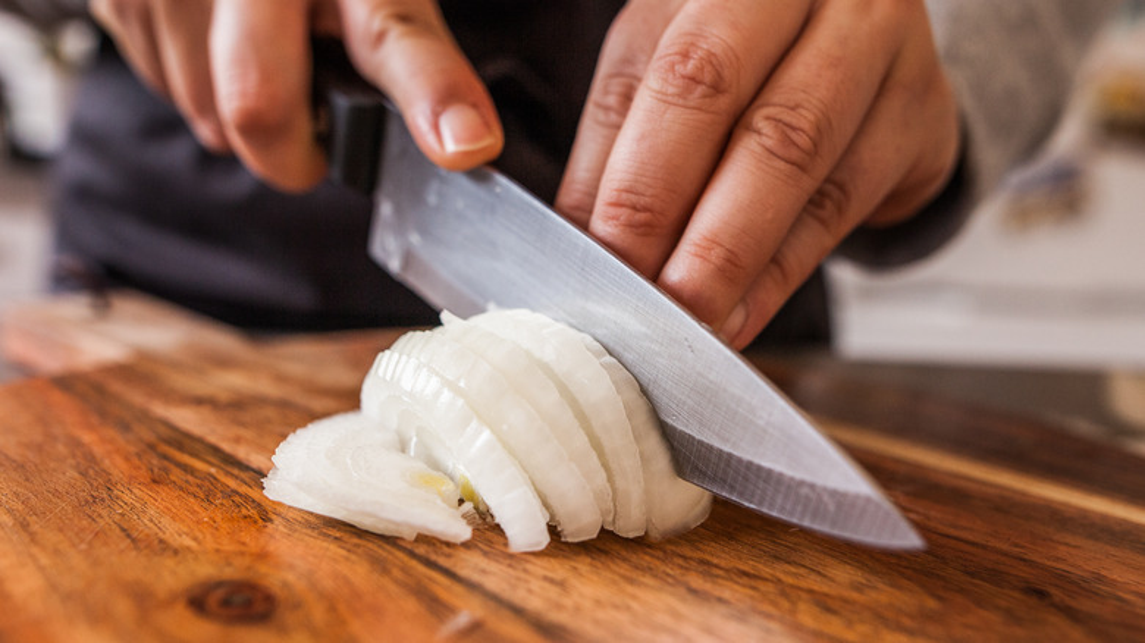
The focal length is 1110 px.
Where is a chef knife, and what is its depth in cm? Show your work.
Pixel: (606, 304)
Edges: (316, 84), (924, 546)
Apparent span = sqrt((924 - 316)**2 + (546 - 84)**2) = 764 px
Physical span ~ 16.7 cm
Depth = focal length * physical span / apparent span = 1110 * 16.7 / 764 = 24.3 cm
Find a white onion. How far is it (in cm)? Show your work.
Pixel: (493, 442)
Edges: (291, 438), (665, 447)
Apparent span = sqrt((665 - 291)**2 + (447 - 438)**2) = 374 px
Physical span ~ 7.5 cm
Depth = focal length * physical span / apparent span = 1110 * 7.5 / 374 = 22.3 cm
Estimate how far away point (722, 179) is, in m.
0.242
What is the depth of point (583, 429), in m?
0.223
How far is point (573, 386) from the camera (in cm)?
22.4
